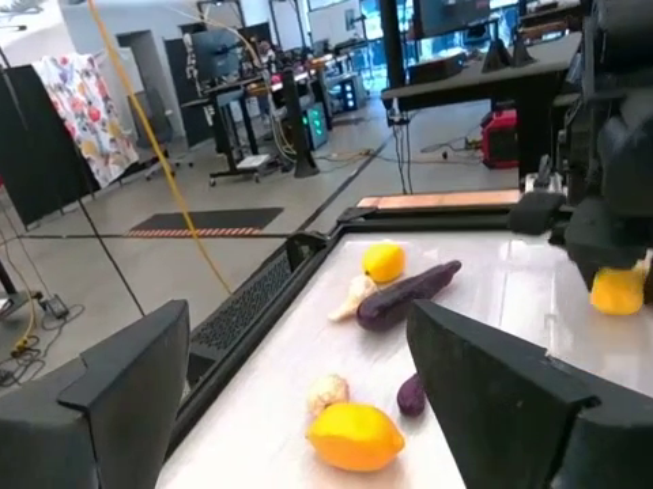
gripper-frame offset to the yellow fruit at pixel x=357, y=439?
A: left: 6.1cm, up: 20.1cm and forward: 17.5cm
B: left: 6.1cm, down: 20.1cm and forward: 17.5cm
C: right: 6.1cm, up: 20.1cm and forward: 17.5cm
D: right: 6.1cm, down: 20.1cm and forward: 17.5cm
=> D: right: 6.1cm, down: 20.1cm and forward: 17.5cm
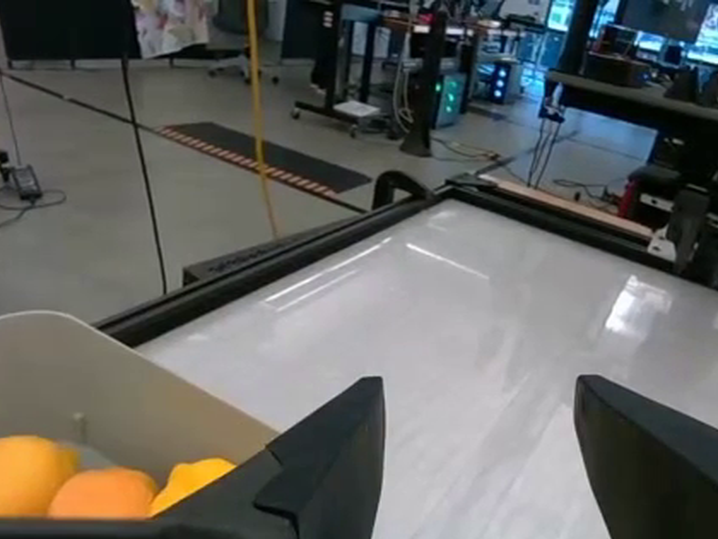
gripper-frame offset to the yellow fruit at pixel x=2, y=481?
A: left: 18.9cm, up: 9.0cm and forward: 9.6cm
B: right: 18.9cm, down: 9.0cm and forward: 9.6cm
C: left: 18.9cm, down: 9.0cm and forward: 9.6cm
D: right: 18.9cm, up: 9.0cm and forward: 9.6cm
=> C: left: 18.9cm, down: 9.0cm and forward: 9.6cm
